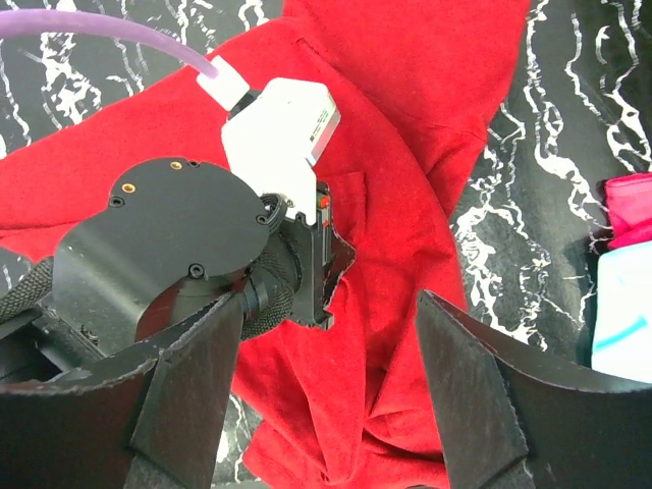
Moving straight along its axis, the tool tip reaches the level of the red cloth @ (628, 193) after 146 mm.
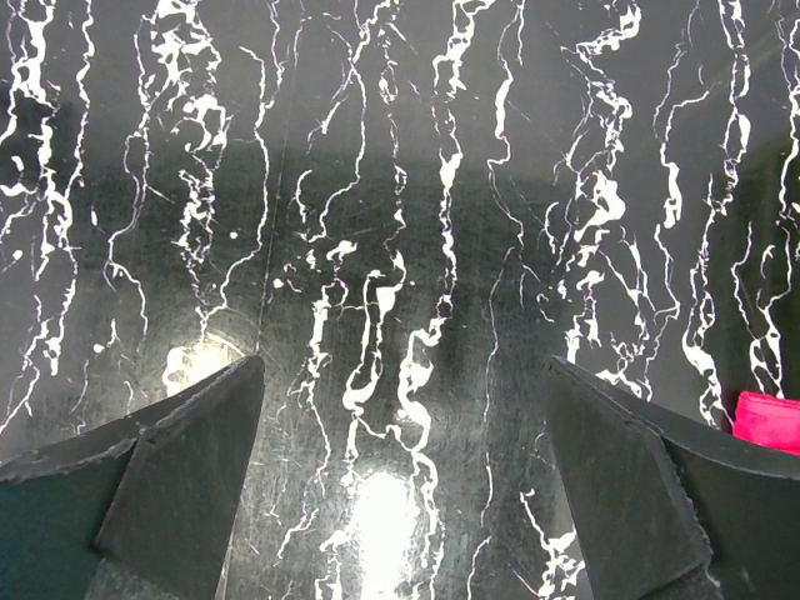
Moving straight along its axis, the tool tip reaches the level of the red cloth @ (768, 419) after 81 mm.
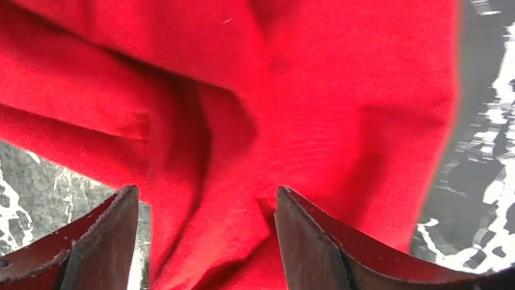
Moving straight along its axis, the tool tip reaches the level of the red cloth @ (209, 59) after 52 mm.
